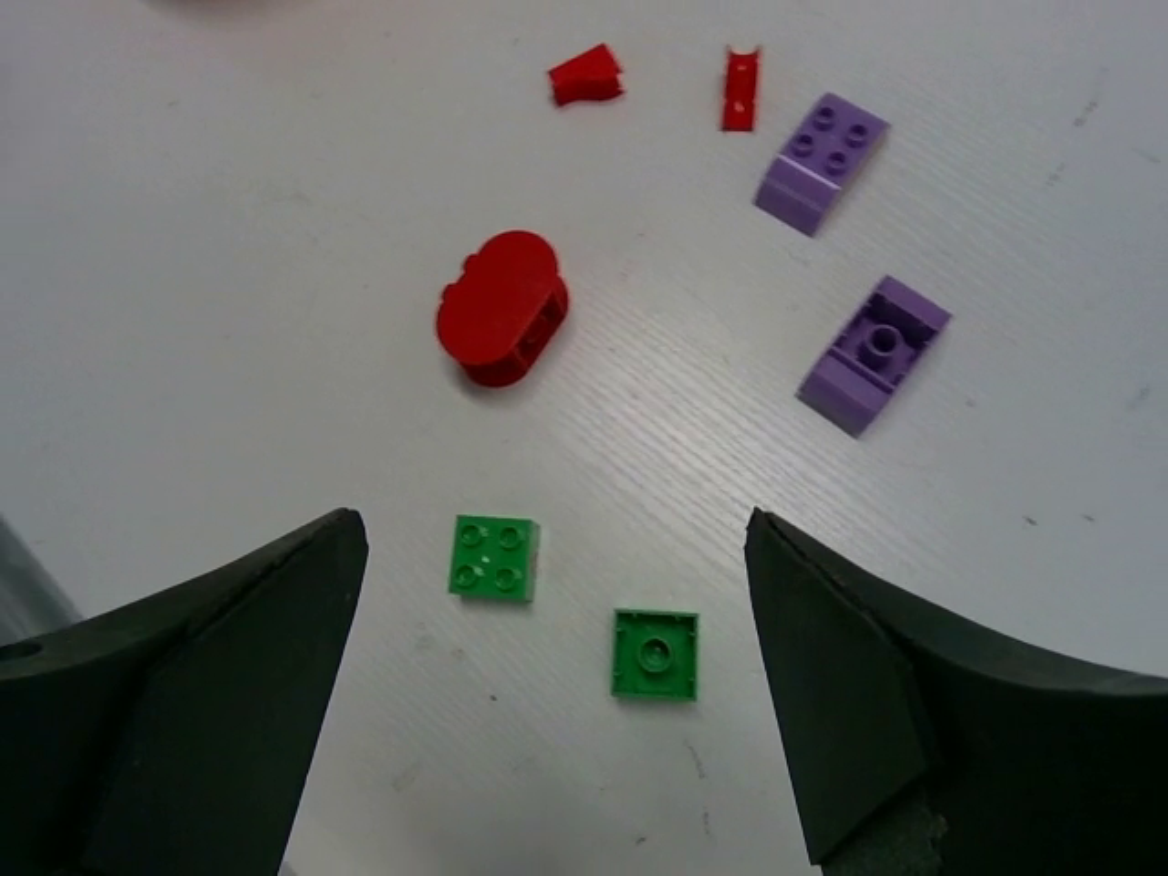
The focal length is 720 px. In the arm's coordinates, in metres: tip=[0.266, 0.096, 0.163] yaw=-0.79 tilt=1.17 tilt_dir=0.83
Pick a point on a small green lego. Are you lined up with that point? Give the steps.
Small green lego: at (654, 648)
Going straight down, the gripper lands at: (608, 588)
Gap right in the image ≈ 0.018 m
Gap up in the image ≈ -0.024 m
Image right, in the arm's axes = (cos(yaw), sin(yaw)) = (cos(-0.79), sin(-0.79)) = (0.704, -0.710)
Image up, in the arm's axes = (-sin(yaw), cos(yaw)) = (0.710, 0.704)
Move = gap right × image right + gap up × image up = 0.018 × (0.704, -0.710) + (-0.024) × (0.710, 0.704) = (-0.004, -0.030) m
New position = tip + move = (0.266, 0.096) + (-0.004, -0.030) = (0.262, 0.066) m
Length of the move = √((-0.004)² + (-0.030)²) = 0.030 m
Lined up (within 0.02 m)? 0.030 ≥ 0.02, so no
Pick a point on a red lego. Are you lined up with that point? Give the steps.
Red lego: at (504, 309)
Going straight down, the gripper lands at: (608, 588)
Gap right in the image ≈ -0.041 m
Gap up in the image ≈ 0.109 m
Image right, in the arm's axes = (cos(yaw), sin(yaw)) = (cos(-0.79), sin(-0.79)) = (0.704, -0.710)
Image up, in the arm's axes = (-sin(yaw), cos(yaw)) = (0.710, 0.704)
Move = gap right × image right + gap up × image up = -0.041 × (0.704, -0.710) + 0.109 × (0.710, 0.704) = (0.049, 0.106) m
New position = tip + move = (0.266, 0.096) + (0.049, 0.106) = (0.315, 0.202) m
Length of the move = √(0.049² + 0.106²) = 0.117 m
Lined up (within 0.02 m)? 0.117 ≥ 0.02, so no
